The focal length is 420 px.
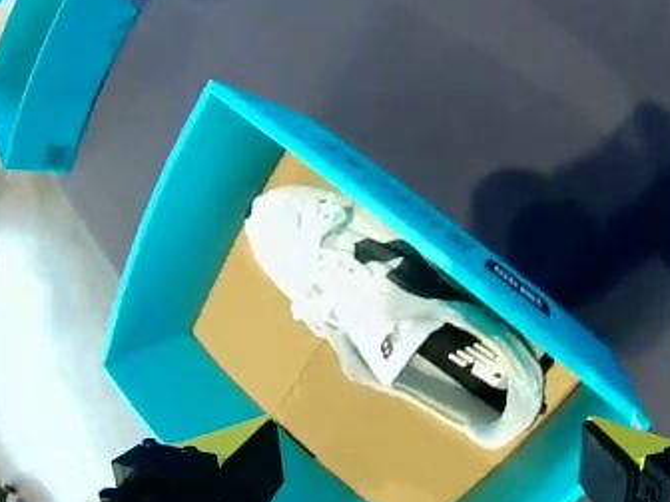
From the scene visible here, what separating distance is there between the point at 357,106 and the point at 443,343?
9.18 inches

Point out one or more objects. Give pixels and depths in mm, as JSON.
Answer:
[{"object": "white shoe", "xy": [379, 317], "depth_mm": 272}]

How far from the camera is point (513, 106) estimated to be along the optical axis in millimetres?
326

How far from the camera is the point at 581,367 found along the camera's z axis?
192mm

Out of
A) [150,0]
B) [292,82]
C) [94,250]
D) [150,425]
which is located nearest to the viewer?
[150,425]

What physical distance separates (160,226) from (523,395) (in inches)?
12.19

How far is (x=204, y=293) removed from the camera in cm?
46.5

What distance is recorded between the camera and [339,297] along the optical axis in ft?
0.976

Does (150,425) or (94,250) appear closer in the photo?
(150,425)

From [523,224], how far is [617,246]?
0.084 m

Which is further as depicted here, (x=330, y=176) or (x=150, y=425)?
(x=150, y=425)

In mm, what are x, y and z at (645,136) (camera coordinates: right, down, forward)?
(254, -102, 275)

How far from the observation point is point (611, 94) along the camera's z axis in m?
0.286

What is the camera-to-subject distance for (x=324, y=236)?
31.5 centimetres

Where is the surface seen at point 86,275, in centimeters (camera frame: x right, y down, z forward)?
(-135.8, 11.6, 199.2)

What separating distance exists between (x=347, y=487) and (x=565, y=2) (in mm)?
540

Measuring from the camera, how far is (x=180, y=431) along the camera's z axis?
0.365m

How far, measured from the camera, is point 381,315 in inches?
10.69
